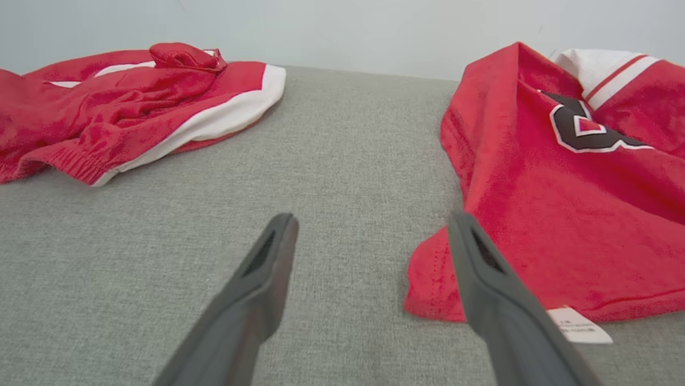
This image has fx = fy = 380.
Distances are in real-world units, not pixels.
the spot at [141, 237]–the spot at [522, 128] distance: 267 millimeters.
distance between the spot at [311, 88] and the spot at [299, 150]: 116 millimeters.
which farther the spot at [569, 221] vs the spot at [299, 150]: The spot at [299, 150].
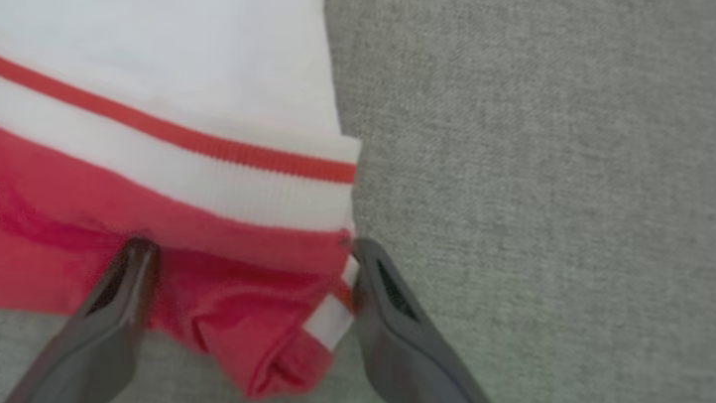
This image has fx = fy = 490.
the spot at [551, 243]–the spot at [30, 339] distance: 113 millimeters.
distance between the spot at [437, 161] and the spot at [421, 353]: 50 millimeters.
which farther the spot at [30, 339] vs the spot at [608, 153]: The spot at [608, 153].
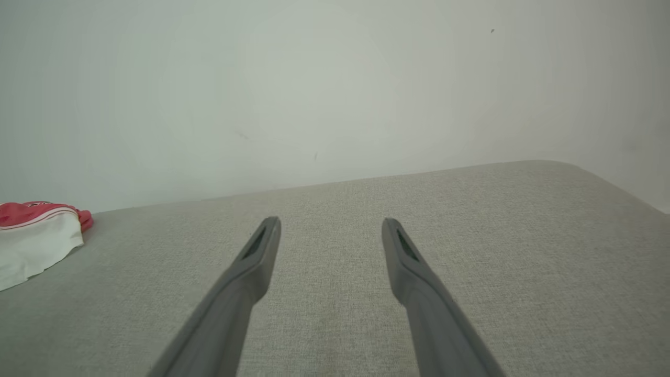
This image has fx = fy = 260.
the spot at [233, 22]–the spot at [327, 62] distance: 197 millimeters.
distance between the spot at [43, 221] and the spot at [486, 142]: 832 millimeters.
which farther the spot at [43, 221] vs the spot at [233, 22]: The spot at [233, 22].
